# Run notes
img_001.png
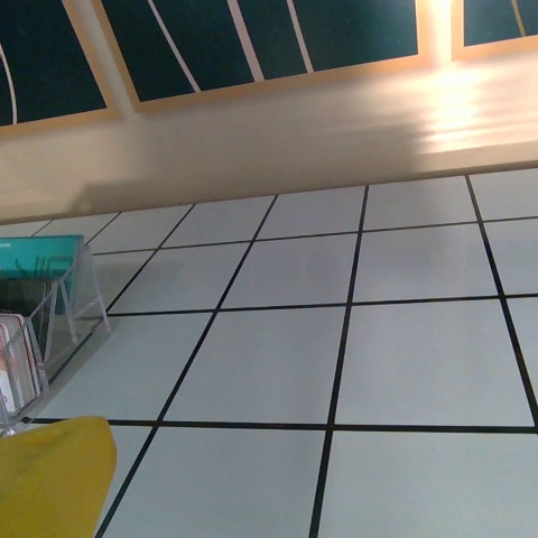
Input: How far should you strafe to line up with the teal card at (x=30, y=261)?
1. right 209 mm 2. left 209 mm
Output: 2
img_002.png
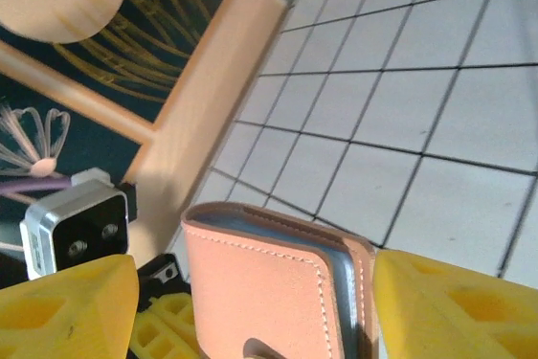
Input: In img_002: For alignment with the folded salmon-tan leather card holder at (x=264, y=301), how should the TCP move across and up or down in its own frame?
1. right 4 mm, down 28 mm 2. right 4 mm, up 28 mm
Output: 1
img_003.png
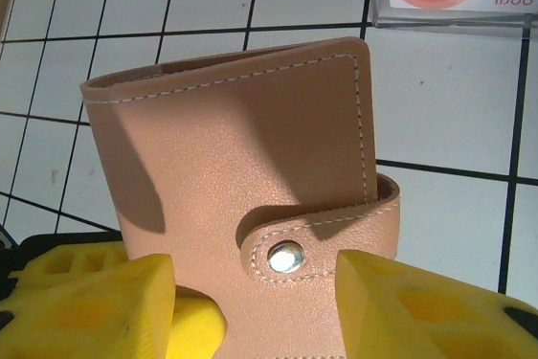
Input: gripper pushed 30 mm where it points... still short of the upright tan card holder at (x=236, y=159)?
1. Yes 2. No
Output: 2
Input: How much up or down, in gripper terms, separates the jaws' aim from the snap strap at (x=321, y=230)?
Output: up 7 mm
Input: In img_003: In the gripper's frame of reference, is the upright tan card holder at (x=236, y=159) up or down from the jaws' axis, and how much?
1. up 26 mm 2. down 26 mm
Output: 1
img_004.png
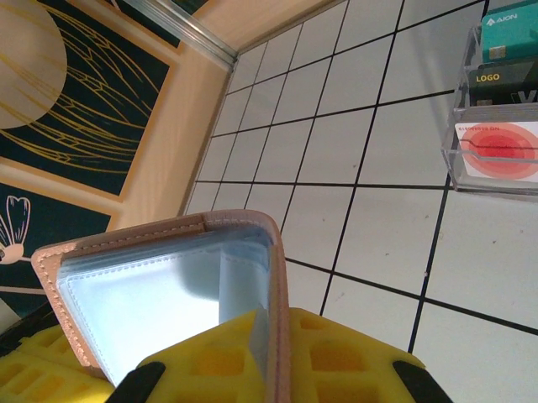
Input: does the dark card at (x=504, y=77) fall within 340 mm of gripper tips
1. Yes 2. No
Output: 1
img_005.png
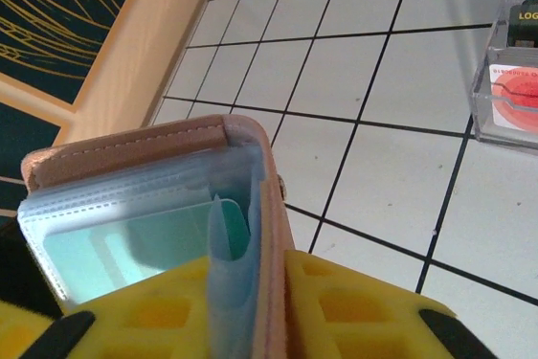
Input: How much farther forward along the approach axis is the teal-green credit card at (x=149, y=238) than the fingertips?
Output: 7 mm
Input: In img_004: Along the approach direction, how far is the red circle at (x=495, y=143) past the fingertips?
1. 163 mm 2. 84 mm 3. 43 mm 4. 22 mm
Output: 1
